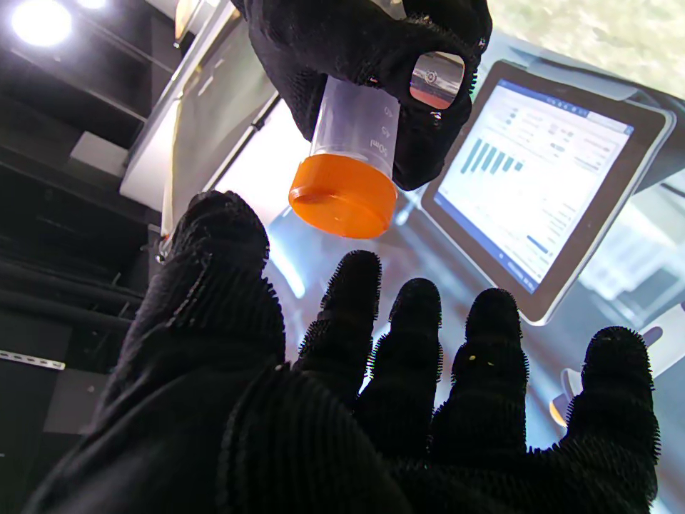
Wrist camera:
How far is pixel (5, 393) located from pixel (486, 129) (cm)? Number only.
237.9
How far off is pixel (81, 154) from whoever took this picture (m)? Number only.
3.459
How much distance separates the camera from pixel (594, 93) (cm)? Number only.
65.8
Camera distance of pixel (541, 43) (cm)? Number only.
61.4
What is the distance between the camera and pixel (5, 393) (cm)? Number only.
194.8
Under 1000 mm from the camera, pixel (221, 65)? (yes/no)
no
